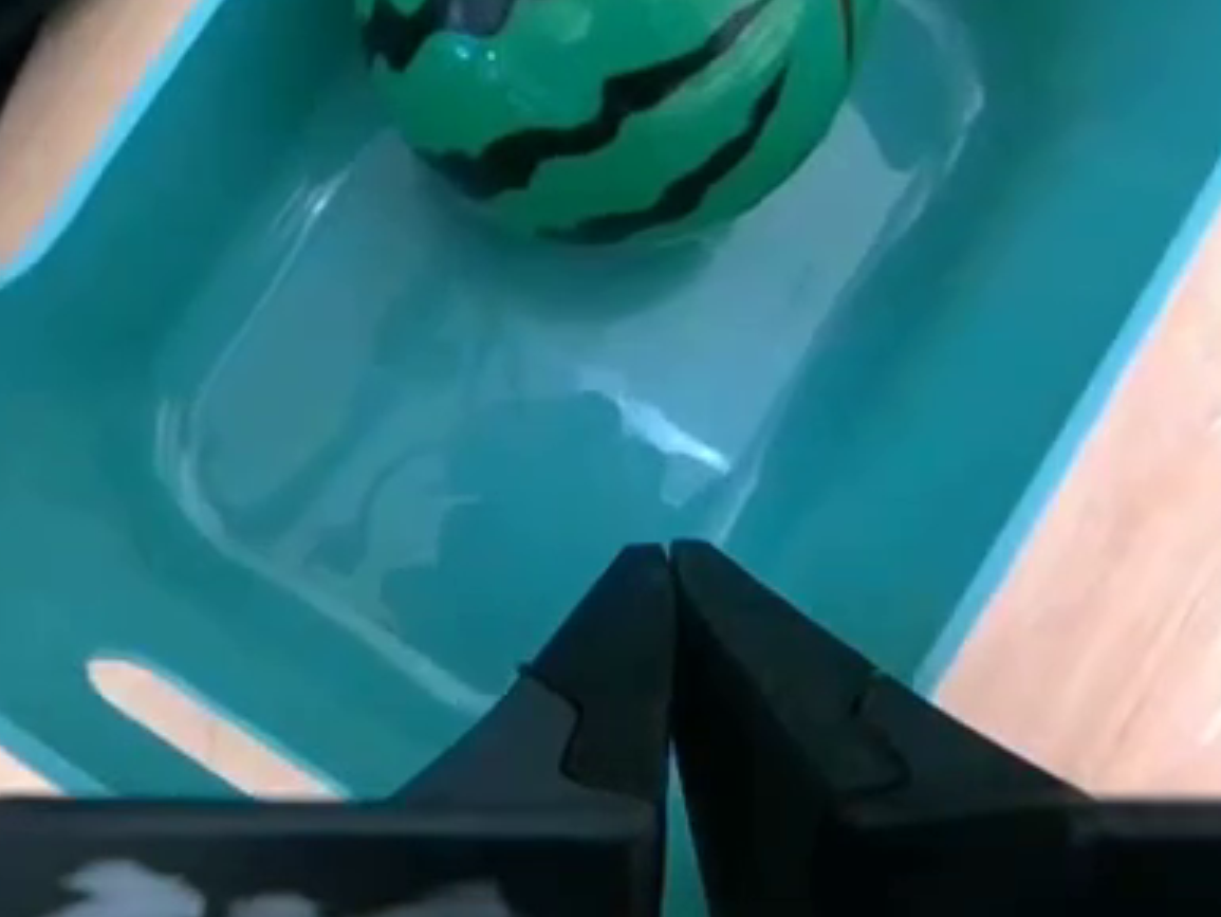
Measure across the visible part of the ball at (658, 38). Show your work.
True span ≈ 5.5 cm
Edge pixels: (363, 38), (864, 38)
Apparent span = 864 − 363 = 501 px
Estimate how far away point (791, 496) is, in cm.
14.8
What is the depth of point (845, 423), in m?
0.147
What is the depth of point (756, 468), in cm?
15.1
